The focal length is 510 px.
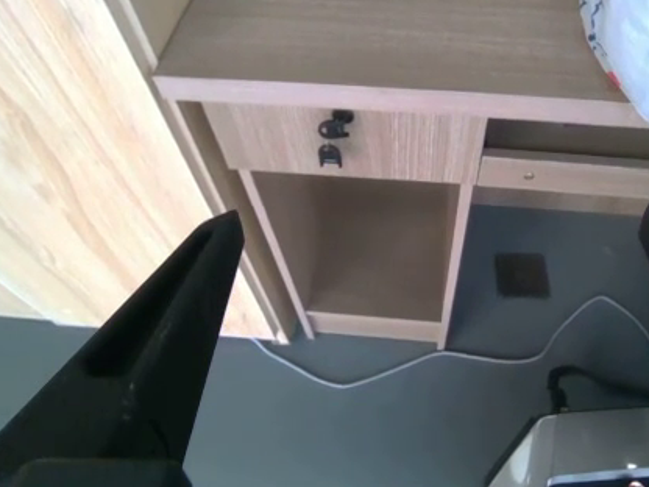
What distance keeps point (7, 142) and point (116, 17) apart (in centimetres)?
25.8

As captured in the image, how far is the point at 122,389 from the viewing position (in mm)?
84

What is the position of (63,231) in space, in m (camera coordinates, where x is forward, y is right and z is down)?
(0.786, -0.369, -0.016)

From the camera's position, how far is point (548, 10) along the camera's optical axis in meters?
0.513

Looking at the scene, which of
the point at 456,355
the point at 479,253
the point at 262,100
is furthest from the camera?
the point at 479,253

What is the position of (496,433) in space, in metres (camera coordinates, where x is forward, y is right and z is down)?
(0.953, 0.328, 0.364)

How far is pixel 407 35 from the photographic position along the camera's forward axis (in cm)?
50.9

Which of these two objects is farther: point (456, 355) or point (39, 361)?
point (39, 361)

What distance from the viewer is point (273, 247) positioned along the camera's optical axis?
2.618 ft

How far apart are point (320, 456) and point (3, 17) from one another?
32.25 inches

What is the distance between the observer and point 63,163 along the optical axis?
0.648 metres

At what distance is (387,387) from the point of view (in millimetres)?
1031

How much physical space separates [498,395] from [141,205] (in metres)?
0.736

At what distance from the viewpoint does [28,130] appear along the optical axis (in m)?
0.607

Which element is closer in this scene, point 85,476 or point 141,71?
point 85,476

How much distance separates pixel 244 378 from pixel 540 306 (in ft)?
2.117

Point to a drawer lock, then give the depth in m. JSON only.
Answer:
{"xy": [337, 136], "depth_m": 0.521}

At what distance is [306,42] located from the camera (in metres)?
0.516
